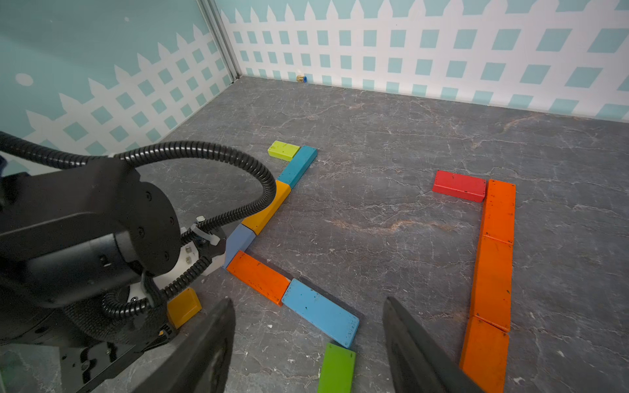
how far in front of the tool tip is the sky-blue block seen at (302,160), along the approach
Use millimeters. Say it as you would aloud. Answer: three hundred thirteen millimetres
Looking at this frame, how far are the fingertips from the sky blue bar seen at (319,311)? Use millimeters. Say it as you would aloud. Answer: one hundred sixty-seven millimetres
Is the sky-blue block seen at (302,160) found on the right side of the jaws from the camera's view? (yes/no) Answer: no
